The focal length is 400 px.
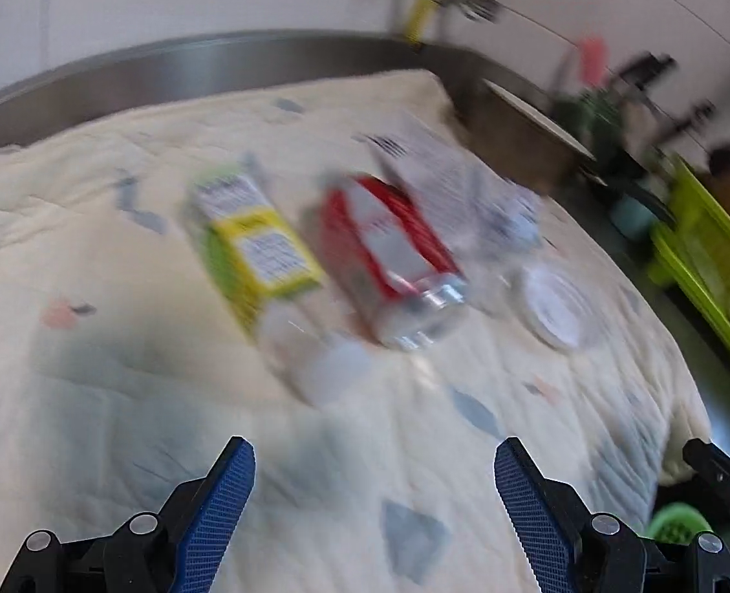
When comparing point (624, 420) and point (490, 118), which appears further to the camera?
point (490, 118)

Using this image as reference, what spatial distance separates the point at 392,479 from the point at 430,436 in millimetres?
38

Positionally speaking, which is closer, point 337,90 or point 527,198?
point 527,198

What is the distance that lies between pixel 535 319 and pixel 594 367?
0.073 m

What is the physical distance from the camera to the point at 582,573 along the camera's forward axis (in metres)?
0.055

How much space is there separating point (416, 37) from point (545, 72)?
0.817 ft

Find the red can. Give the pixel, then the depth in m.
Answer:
(397, 258), 0.227 m

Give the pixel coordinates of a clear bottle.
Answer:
(290, 337)

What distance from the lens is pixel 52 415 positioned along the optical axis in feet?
0.507

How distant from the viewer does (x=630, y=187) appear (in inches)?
18.38

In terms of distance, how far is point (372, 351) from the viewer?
0.823 feet

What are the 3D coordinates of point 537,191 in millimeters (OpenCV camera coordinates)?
(235, -149, 502)

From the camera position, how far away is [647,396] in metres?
0.314

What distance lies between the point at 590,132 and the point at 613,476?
1.909ft

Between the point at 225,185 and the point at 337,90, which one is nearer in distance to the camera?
the point at 225,185

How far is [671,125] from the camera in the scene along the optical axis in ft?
1.926

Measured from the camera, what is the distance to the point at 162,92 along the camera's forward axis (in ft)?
0.838

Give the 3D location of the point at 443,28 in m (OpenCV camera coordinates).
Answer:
(0.117, -0.424, 0.514)

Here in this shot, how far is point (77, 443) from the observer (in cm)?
15.3
